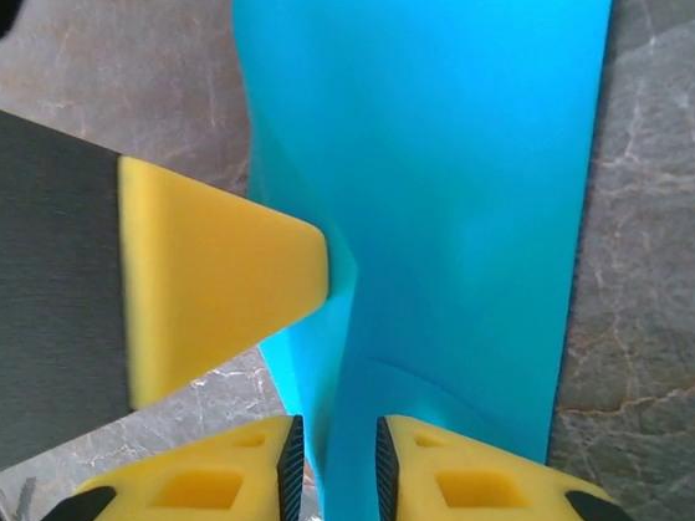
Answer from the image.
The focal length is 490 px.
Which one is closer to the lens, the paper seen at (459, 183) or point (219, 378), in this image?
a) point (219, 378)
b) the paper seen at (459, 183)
b) the paper seen at (459, 183)
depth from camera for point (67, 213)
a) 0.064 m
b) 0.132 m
a) 0.064 m
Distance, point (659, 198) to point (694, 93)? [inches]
0.6 in
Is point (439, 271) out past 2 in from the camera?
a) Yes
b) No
a) Yes
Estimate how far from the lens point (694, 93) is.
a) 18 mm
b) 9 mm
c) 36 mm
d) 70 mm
d) 70 mm
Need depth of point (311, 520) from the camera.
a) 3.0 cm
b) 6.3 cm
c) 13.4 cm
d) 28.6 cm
c) 13.4 cm
